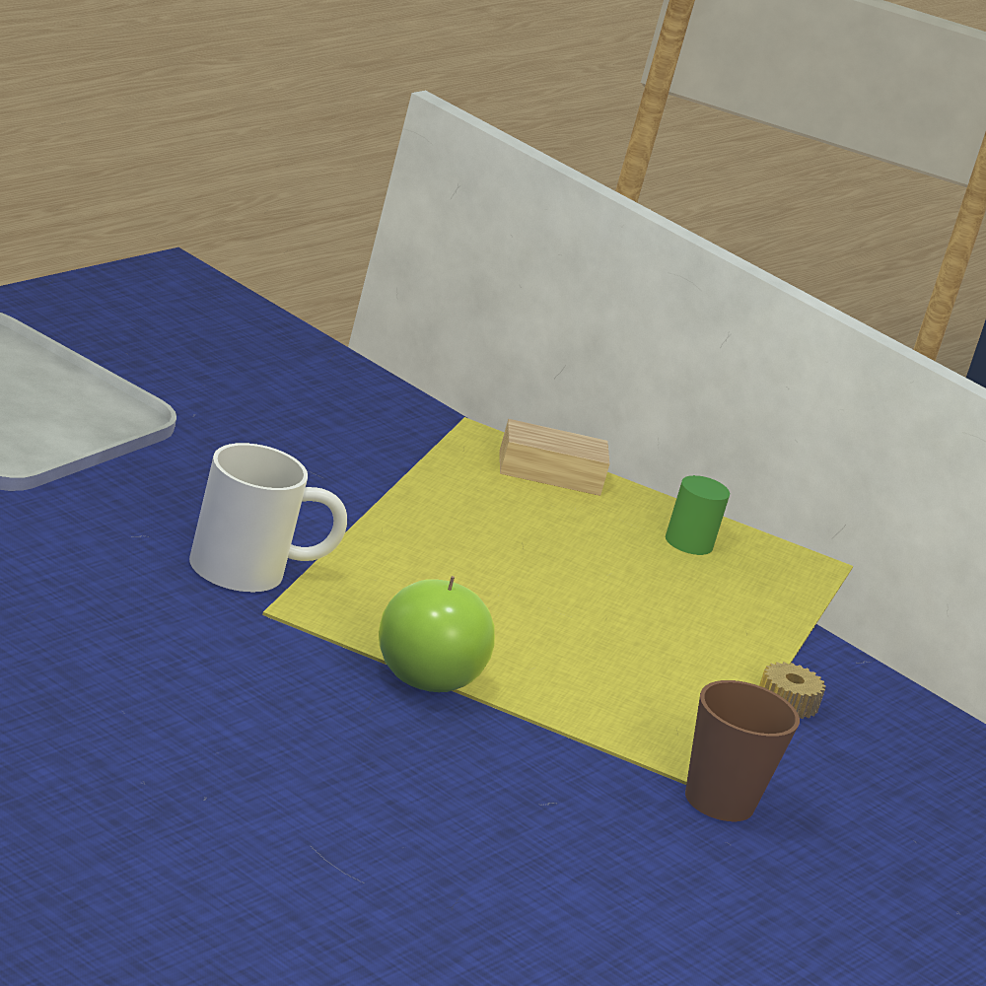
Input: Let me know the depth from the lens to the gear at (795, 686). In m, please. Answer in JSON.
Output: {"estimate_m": 2.49}
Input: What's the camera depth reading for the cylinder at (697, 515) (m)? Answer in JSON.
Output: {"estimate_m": 2.67}
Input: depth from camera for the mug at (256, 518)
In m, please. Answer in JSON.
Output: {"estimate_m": 2.43}
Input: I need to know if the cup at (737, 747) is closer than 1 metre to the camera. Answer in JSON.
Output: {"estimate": false}
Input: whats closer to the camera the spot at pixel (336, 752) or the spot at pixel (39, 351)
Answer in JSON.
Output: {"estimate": "spot at pixel (336, 752)"}
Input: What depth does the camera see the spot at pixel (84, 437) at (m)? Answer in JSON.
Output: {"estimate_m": 2.60}
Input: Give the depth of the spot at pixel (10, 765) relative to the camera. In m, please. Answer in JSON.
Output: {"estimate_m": 2.18}
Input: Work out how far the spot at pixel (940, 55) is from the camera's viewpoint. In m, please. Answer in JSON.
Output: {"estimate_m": 3.79}
